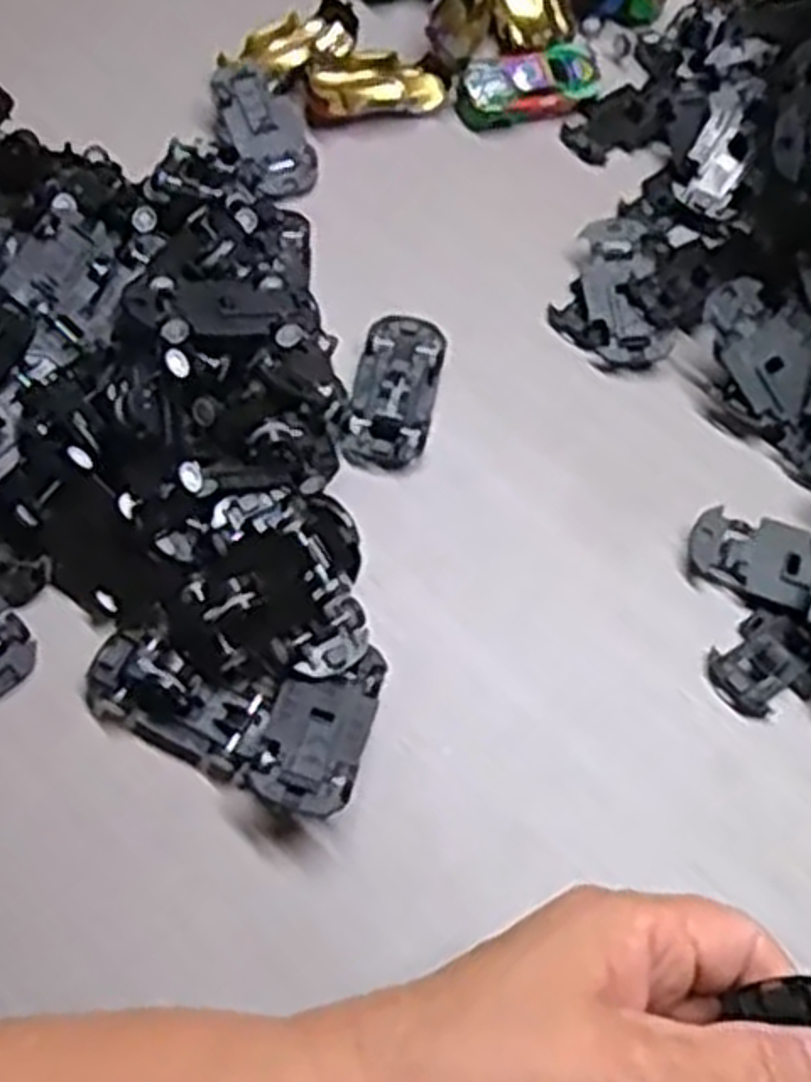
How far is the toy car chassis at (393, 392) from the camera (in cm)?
44.2
